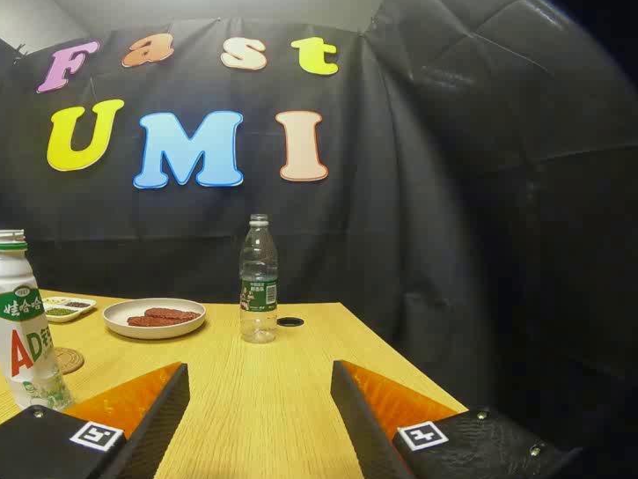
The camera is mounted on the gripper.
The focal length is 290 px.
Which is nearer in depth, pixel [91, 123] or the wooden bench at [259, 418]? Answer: wooden bench at [259, 418]
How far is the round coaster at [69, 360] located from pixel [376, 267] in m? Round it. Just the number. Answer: 0.85
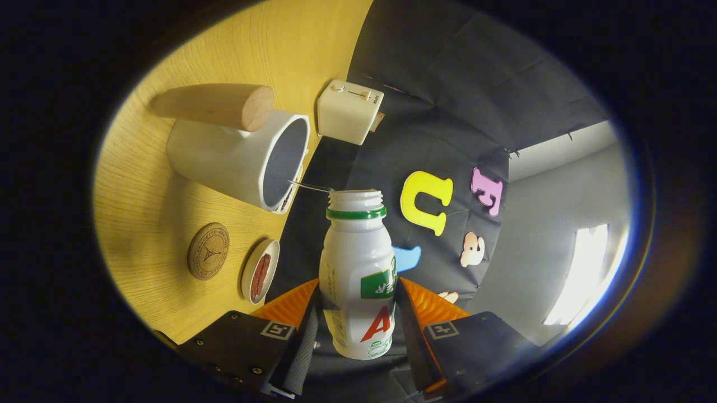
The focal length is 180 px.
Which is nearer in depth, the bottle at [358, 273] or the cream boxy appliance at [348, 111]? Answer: bottle
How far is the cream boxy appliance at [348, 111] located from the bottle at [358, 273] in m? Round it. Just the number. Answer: 0.57
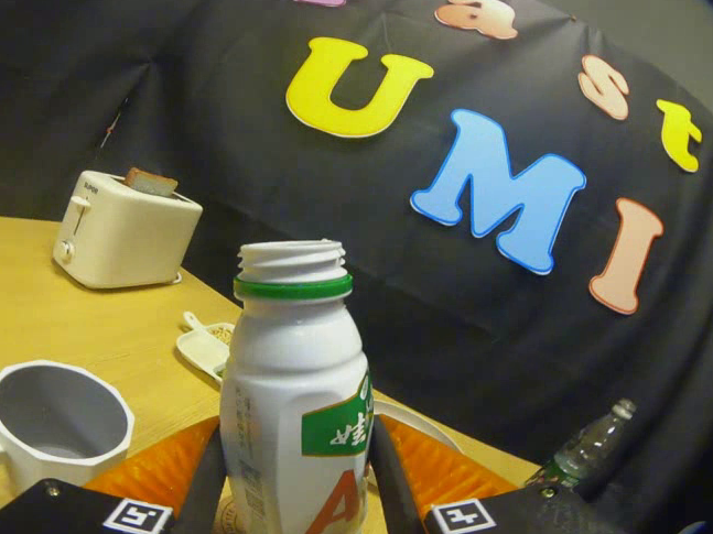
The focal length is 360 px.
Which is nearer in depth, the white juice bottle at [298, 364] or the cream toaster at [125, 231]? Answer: white juice bottle
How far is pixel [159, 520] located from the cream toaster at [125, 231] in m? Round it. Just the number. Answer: 0.56
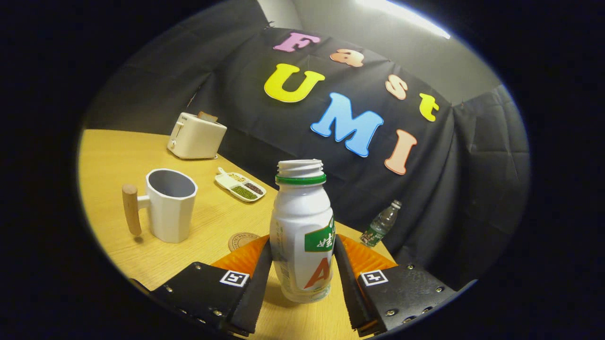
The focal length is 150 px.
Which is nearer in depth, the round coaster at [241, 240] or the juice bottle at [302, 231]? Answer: juice bottle
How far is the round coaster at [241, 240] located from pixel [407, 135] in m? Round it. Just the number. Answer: 0.98
